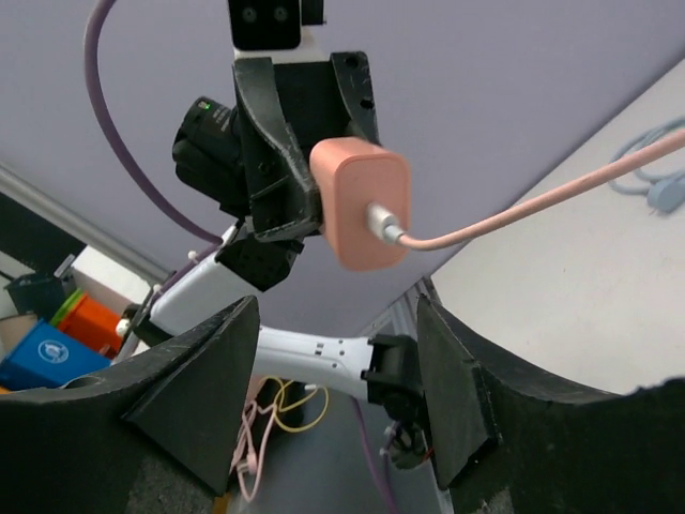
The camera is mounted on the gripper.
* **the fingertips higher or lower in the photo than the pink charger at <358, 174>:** lower
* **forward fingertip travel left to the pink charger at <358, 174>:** 1.6 inches
